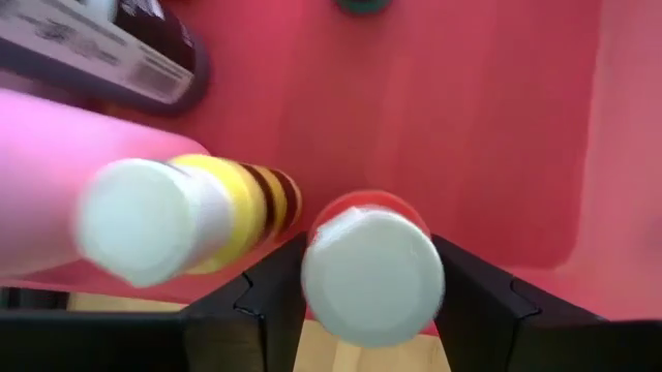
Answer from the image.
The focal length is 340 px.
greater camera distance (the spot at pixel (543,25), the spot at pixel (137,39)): the spot at pixel (543,25)
